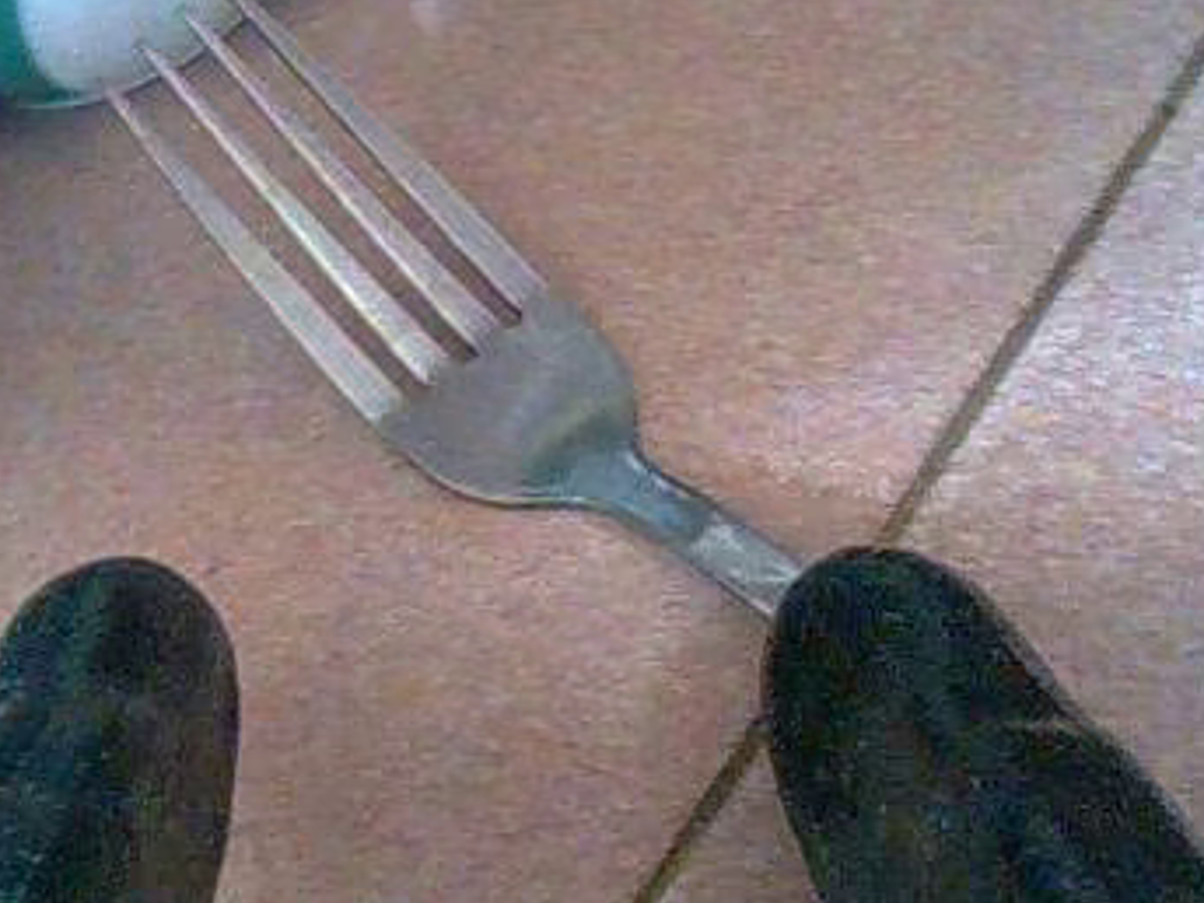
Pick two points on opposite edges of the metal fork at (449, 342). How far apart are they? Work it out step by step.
Physical size ≈ 2.3 cm
Opposite edges: (372, 420), (526, 266)
Apparent size = √((526 - 372)² + (420 - 266)²) = 218 px
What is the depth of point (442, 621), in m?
0.126
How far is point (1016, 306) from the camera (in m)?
0.123
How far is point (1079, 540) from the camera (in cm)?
11.0
